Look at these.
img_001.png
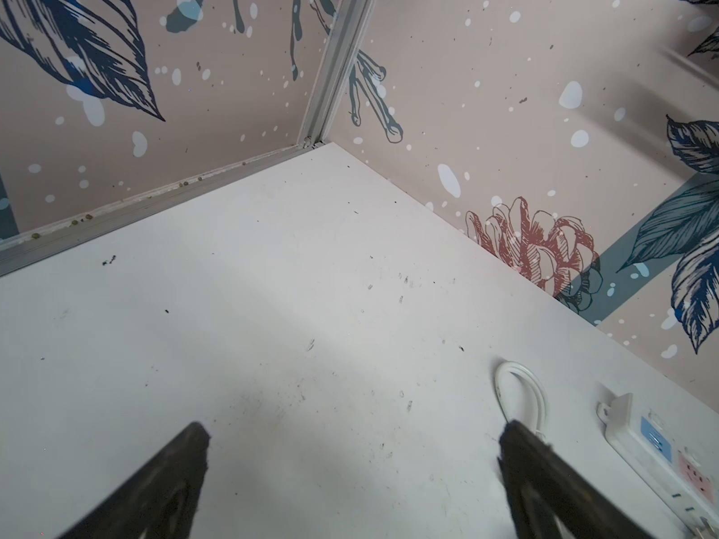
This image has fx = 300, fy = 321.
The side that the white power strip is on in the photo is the right.
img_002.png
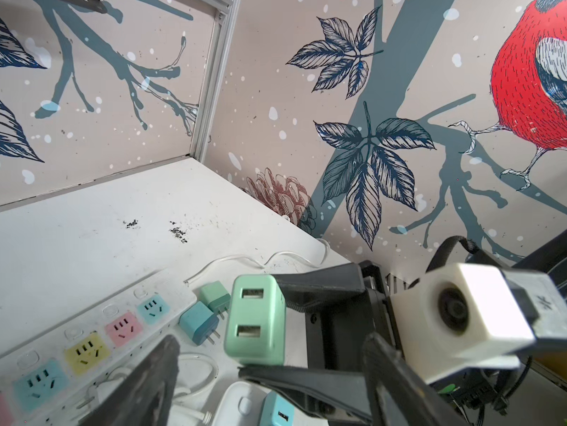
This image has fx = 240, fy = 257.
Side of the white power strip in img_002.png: left.
